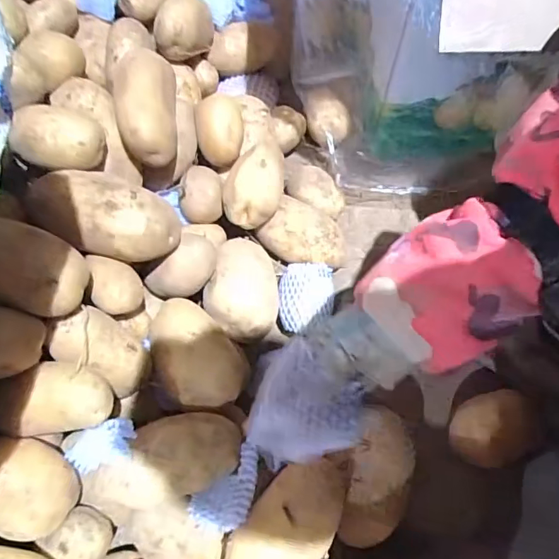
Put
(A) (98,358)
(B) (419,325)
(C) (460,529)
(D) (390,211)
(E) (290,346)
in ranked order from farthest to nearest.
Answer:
(D) (390,211)
(C) (460,529)
(A) (98,358)
(E) (290,346)
(B) (419,325)

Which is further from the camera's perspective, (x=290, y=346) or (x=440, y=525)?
(x=440, y=525)

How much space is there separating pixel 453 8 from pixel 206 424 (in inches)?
18.46

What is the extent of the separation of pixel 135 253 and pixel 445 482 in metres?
0.409

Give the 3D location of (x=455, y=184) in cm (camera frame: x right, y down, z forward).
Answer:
(24.6, -13.2, 65.1)

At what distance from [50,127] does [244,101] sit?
27.1 cm

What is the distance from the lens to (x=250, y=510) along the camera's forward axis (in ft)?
1.351

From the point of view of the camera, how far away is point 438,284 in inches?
13.45

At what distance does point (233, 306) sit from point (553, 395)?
352 millimetres

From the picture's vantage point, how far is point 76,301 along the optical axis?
1.381 feet

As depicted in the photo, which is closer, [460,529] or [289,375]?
[289,375]

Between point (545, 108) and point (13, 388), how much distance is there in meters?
0.495

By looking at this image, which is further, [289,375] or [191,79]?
[191,79]

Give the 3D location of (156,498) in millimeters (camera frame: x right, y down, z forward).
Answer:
(-111, 198, 421)

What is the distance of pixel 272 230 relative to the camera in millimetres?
613

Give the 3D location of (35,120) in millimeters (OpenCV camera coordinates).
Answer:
(-243, -159, 465)

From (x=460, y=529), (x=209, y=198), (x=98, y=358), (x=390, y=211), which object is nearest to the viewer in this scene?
(x=98, y=358)

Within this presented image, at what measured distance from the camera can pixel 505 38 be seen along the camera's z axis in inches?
18.48

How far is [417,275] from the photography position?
13.66 inches

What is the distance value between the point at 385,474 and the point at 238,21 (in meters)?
0.664

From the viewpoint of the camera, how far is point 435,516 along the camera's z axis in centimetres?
49.7

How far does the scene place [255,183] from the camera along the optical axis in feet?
1.866

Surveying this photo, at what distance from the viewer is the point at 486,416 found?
0.505 m
